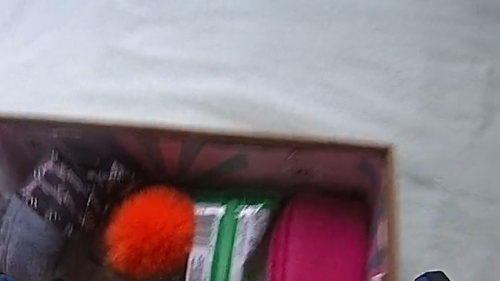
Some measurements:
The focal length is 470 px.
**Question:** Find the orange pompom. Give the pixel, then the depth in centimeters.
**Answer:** (148, 230), 31.4 centimetres

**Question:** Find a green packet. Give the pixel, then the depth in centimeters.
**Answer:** (226, 245), 32.0 centimetres

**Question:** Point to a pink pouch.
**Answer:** (322, 267)

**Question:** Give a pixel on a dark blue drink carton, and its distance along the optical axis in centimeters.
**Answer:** I'd need a view that shows the dark blue drink carton, and this one doesn't.

